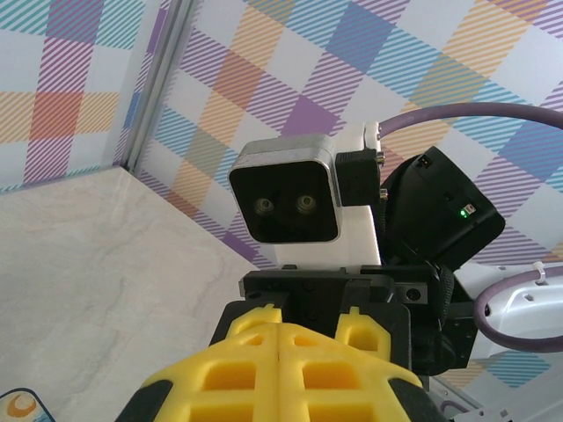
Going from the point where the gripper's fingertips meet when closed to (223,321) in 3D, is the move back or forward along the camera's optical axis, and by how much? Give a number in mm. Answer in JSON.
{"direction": "forward", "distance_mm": 51}

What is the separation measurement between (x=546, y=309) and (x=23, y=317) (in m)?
0.543

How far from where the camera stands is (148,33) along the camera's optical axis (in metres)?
0.670

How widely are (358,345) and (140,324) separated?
449 mm

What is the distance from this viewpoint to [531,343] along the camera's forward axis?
9.58 inches

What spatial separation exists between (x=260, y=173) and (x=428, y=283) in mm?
92

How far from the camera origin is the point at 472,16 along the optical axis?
0.538 metres

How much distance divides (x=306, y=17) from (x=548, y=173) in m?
0.494

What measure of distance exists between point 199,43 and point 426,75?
1.473 ft

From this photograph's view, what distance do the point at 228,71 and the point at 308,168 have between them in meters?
0.645

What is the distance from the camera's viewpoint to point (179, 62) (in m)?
0.737

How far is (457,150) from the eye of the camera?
602 millimetres

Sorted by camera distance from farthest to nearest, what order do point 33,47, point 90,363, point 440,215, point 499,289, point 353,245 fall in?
point 33,47, point 90,363, point 499,289, point 440,215, point 353,245

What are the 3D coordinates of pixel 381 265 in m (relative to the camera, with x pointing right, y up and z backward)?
(0.049, -0.025, -0.162)

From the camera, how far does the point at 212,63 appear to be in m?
0.714

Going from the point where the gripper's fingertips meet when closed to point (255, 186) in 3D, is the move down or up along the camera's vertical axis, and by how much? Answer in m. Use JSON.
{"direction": "up", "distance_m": 0.046}

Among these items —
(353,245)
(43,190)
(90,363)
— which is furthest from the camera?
(43,190)

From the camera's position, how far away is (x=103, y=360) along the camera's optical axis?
428 mm

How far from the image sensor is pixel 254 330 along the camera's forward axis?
0.278 ft

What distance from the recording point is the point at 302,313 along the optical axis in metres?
0.162

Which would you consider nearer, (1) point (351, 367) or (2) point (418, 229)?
(1) point (351, 367)

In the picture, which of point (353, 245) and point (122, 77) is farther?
point (122, 77)

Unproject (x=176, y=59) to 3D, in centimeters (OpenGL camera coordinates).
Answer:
(-21.3, 32.6, -73.1)

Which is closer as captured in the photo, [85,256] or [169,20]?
[85,256]

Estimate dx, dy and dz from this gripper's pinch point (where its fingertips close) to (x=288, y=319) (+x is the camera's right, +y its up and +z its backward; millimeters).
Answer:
(5, -13, -63)

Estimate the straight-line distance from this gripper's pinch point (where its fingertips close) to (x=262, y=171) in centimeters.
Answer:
7.0

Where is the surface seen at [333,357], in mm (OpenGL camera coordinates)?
(12, -30, -71)
